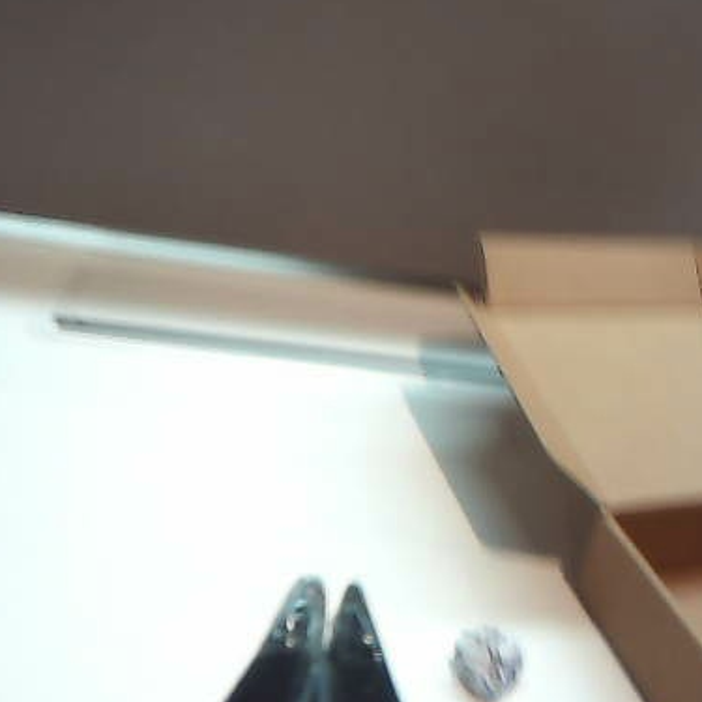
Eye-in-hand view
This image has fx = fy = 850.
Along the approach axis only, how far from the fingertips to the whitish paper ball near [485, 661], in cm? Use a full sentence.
Only counting the approach direction, the whitish paper ball near [485, 661] is forward of the fingertip plane by 21.4 centimetres.
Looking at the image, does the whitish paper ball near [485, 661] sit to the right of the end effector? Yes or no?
Yes.
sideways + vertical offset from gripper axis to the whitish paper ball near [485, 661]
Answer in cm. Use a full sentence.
The in-plane displacement from the gripper axis to the whitish paper ball near [485, 661] amounts to 4.3 centimetres to the right and 29.5 centimetres down.
